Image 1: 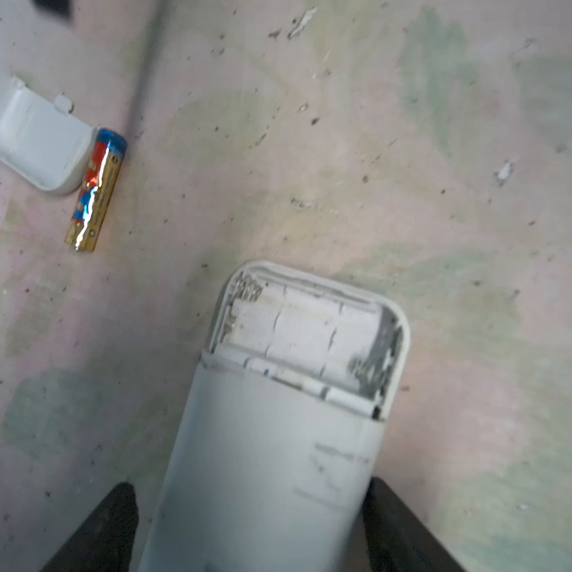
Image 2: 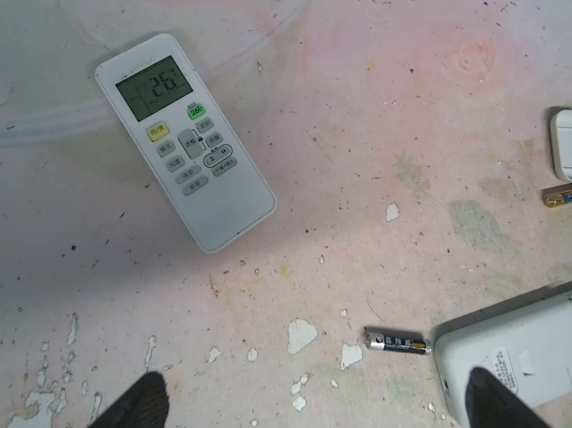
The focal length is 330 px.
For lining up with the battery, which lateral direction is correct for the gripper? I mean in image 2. right
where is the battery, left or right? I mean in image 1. left
